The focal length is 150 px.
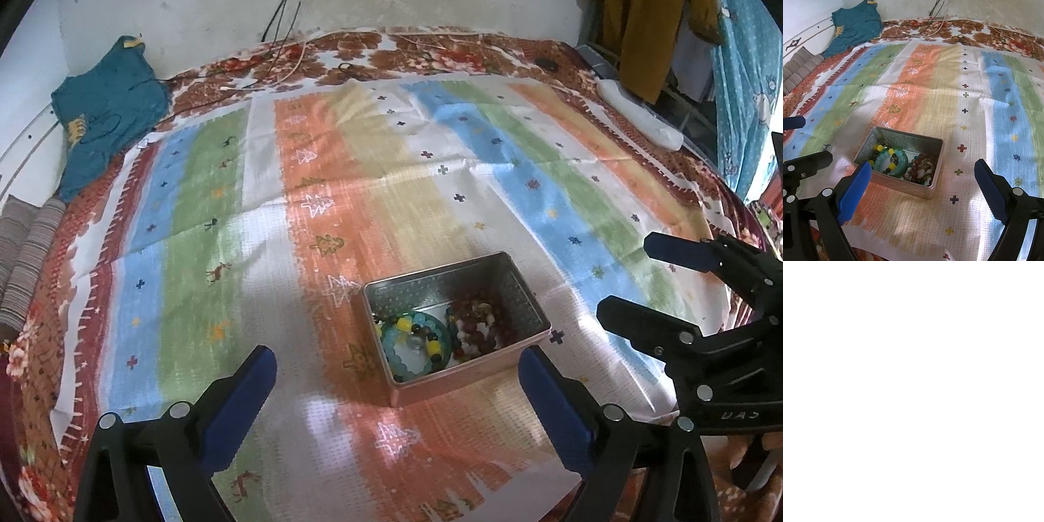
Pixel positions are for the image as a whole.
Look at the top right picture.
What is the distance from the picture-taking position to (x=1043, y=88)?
40.3cm

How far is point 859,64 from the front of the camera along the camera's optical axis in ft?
2.00

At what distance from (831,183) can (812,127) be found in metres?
0.23

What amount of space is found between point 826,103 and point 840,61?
1.190 feet

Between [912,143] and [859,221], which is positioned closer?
[859,221]

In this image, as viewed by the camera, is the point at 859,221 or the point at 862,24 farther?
the point at 862,24

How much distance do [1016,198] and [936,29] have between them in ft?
3.26

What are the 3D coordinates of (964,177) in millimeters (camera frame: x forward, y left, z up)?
(253, -94, -90)

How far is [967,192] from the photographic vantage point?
0.23m

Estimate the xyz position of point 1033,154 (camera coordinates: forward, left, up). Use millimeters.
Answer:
(268, -288, -63)

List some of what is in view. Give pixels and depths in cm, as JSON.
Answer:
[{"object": "striped cloth", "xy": [1009, 116], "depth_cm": 33.9}, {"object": "metal tin", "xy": [901, 184], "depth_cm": 22.0}]

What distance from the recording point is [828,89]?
1.683ft

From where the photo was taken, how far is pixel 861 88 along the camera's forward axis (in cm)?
46.3

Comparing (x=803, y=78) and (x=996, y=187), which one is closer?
(x=996, y=187)

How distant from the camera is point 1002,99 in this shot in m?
0.37

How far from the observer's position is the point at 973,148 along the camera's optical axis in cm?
29.6

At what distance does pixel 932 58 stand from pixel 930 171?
47.8 cm

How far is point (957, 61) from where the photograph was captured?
53.0cm
